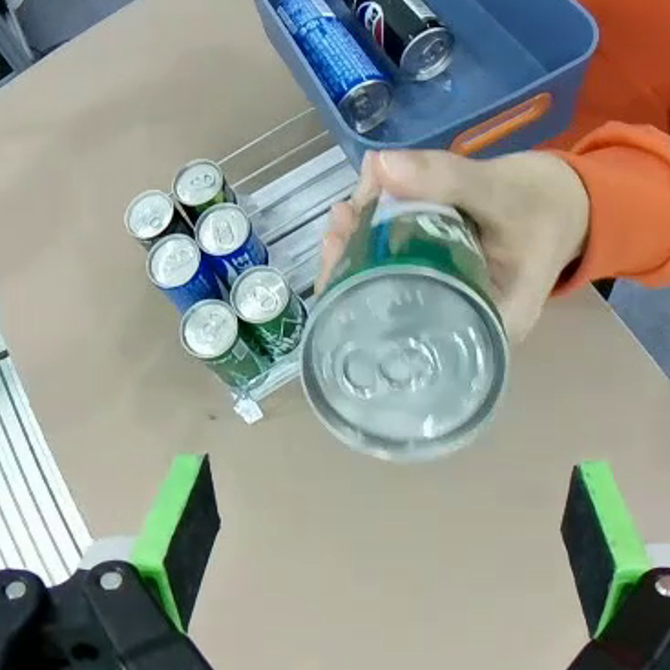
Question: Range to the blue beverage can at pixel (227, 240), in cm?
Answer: 57.5 centimeters

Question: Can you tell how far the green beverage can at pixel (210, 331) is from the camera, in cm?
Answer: 54.5 centimeters

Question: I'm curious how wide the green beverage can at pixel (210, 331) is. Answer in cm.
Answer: 4.4 centimeters

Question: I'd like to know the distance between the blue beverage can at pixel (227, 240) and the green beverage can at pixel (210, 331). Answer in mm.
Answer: 86 millimeters

